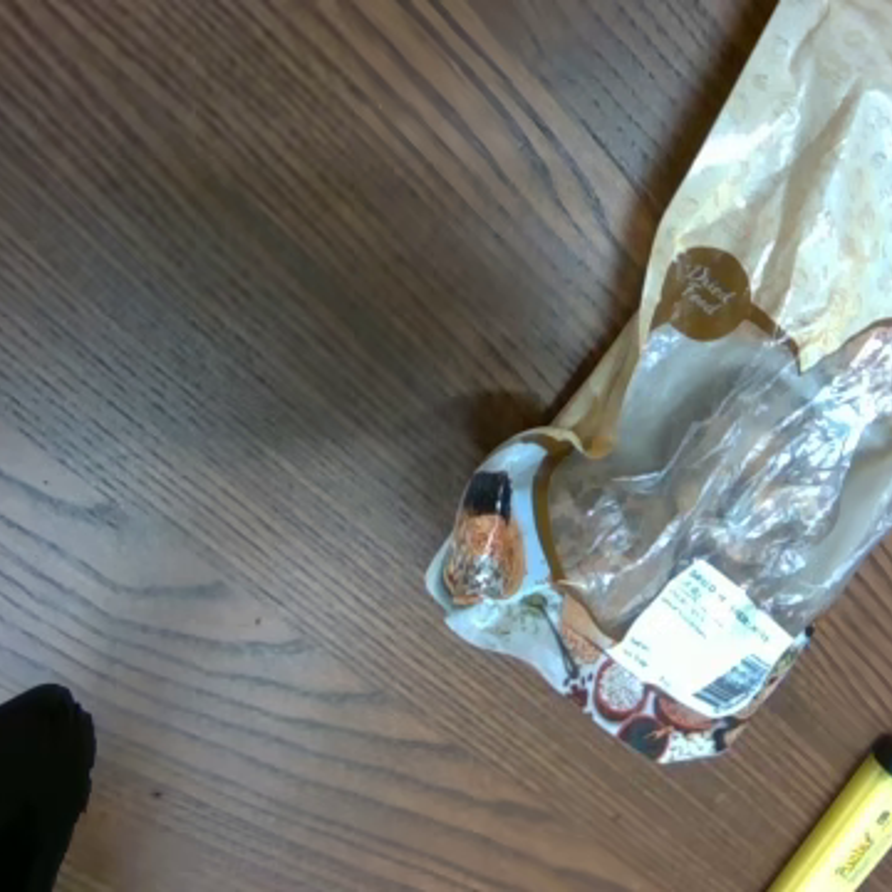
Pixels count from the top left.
How far ahead of the fingertips is the yellow highlighter, measured along the gripper's pointing direction? Round it. Answer: 13 centimeters
What's the sideways correction so the jaws line up with the yellow highlighter? Round it. Answer: Right by 13 centimeters
Homework: given the wrist camera view, must the robot's hand move up or down to point directly at the yellow highlighter? Answer: Down
